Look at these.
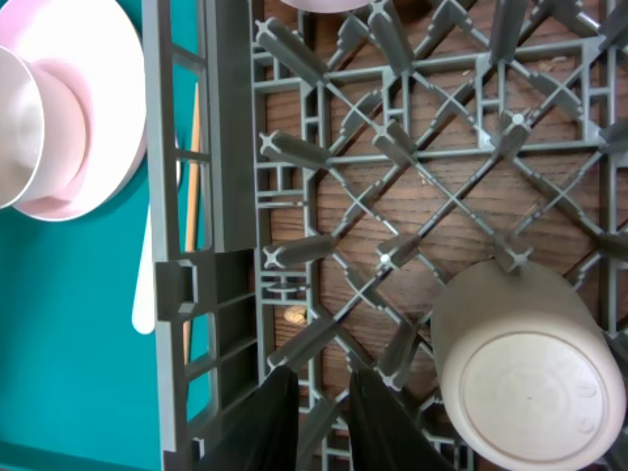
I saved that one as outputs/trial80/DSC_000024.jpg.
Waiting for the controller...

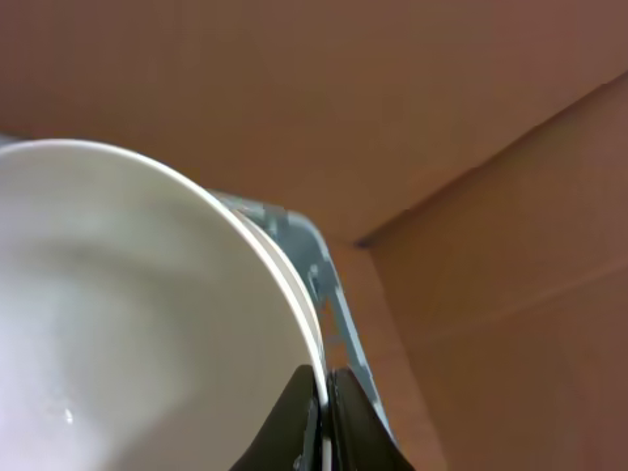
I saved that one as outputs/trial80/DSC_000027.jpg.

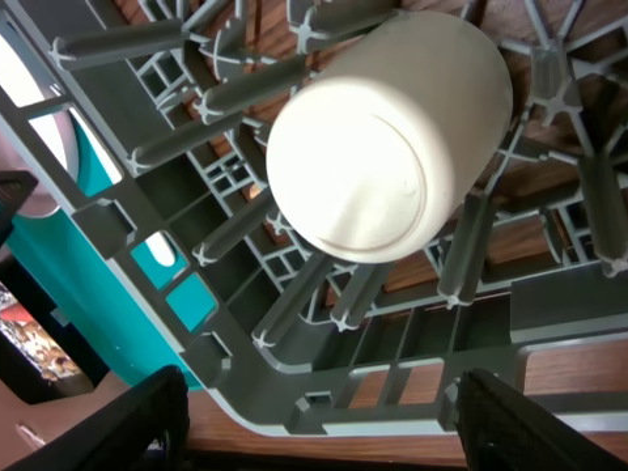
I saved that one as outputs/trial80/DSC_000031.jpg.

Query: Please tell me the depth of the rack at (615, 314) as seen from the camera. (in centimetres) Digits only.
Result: 17.0
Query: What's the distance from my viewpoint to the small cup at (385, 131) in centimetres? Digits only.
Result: 10.6
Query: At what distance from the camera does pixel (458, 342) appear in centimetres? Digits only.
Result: 21.6
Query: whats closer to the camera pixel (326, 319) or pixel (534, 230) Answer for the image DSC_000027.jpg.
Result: pixel (326, 319)
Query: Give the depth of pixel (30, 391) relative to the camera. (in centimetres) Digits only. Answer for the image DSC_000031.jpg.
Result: 66.4
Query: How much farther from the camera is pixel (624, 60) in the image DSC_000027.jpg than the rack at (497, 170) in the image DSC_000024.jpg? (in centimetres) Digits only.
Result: 21.3
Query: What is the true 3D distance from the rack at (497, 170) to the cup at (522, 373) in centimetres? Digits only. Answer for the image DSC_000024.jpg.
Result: 13.8
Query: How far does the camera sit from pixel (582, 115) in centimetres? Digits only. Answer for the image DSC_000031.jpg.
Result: 17.7
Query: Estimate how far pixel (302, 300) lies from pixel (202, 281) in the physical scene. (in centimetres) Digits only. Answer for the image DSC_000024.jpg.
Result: 7.2
